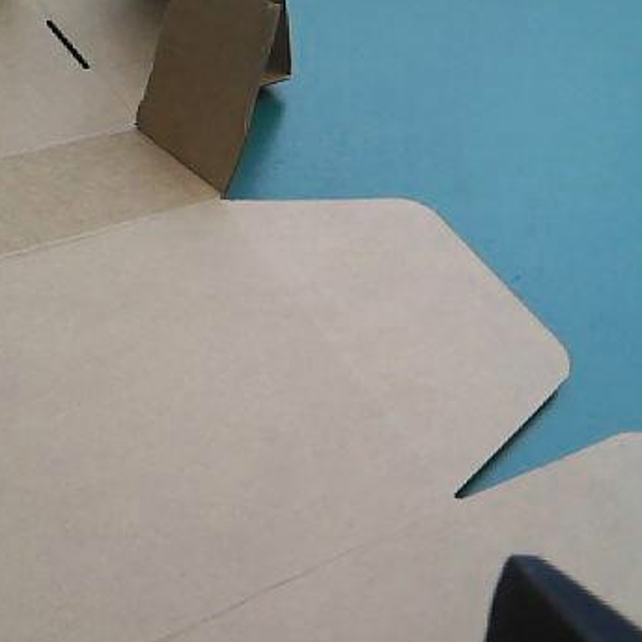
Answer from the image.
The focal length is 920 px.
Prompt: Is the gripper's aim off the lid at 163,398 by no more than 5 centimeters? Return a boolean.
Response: False

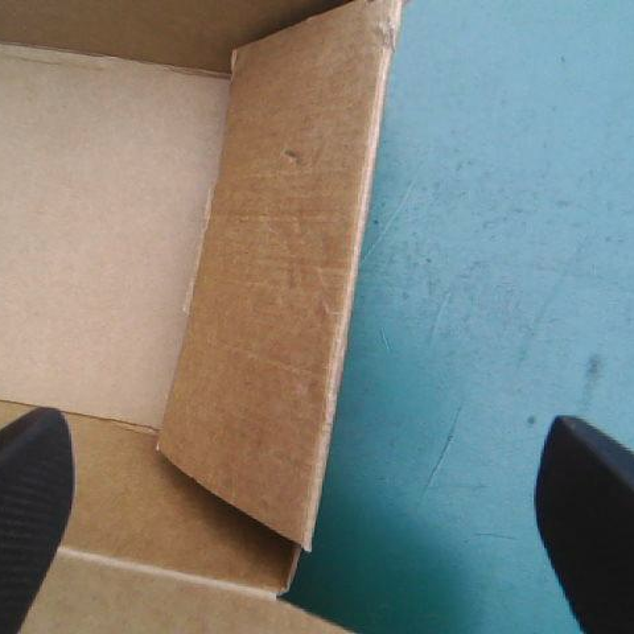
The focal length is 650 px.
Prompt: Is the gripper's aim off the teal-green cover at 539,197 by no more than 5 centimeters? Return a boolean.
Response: False

